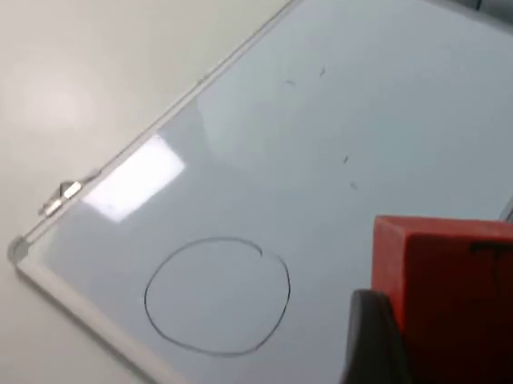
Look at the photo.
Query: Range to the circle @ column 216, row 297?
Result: Roughly 0.515 m.
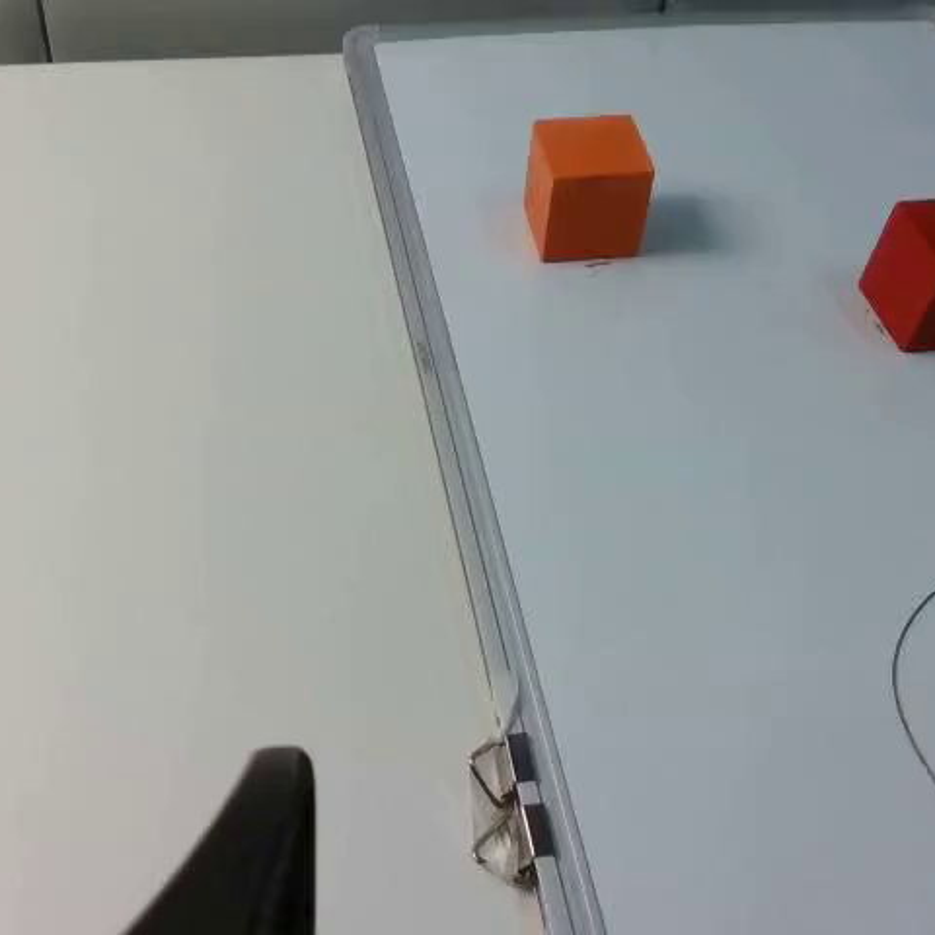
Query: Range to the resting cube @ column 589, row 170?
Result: Roughly 0.562 m.
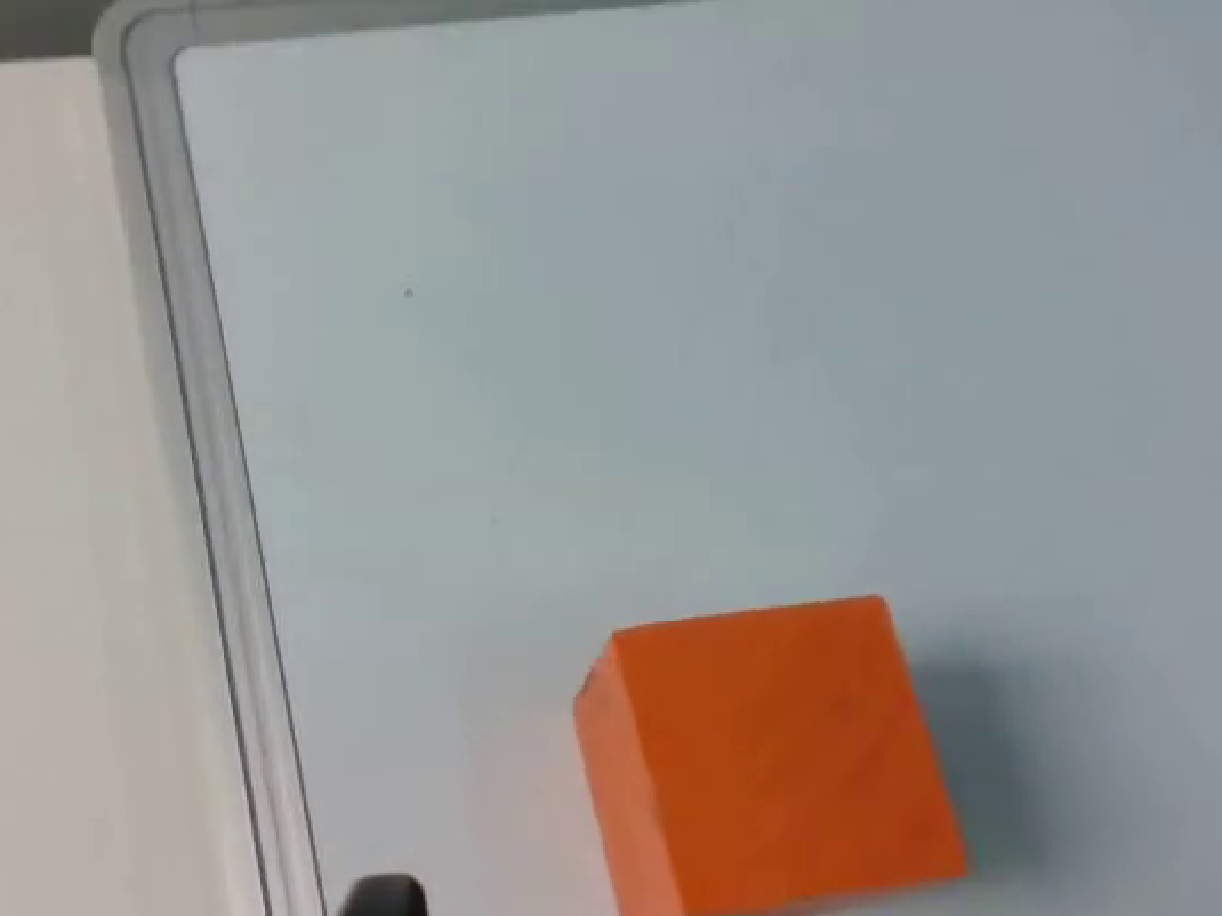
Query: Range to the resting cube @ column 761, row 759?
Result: Roughly 0.234 m.
